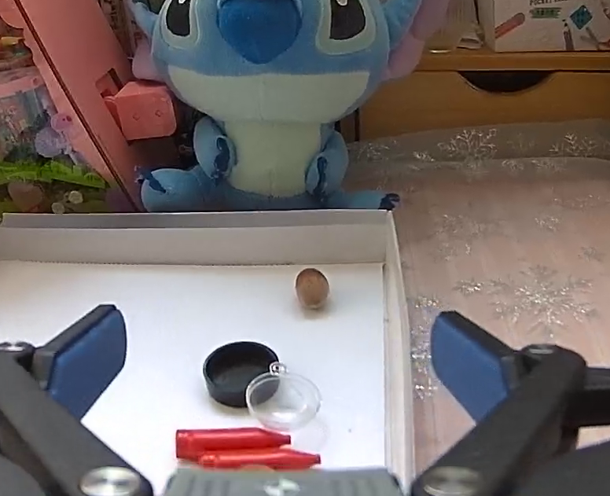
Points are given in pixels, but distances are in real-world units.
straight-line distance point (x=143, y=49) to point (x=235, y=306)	21.1 centimetres
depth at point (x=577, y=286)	30.2 centimetres
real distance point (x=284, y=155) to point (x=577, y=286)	18.9 centimetres
